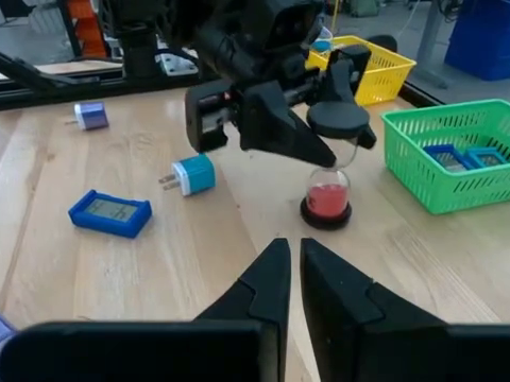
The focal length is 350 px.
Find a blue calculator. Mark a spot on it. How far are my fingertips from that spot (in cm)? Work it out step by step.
Where the fingertips would meet: at (292, 252), depth ≈ 10.9 cm
Blue calculator: at (105, 213), depth ≈ 30.1 cm
Forward = object depth − fingertip depth = 30.1 − 10.9 = 19.2 cm
Right of the fingertips ≈ -14.5 cm
Down from the fingertips ≈ -0.1 cm
Distance = √(forward² + right² + down²) = √(19.2² + (-14.5)² + (-0.1)²) = 24.1 cm
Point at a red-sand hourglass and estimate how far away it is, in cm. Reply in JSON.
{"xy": [337, 120], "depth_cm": 25.3}
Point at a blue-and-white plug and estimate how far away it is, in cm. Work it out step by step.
Location: (192, 176)
Opposite edges: (162, 184), (213, 169)
Span in pixels = √((213 − 162)² + (184 − 169)²) = 53 px
Actual span ≈ 5.2 cm
Depth = focal length × actual span ÷ span in pixels = 350 × 5.2 ÷ 53 = 34.3 cm
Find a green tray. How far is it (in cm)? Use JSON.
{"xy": [488, 123], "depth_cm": 38.4}
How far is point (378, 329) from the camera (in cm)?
5.5
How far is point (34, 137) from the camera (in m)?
0.43
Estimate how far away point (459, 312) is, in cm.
24.1
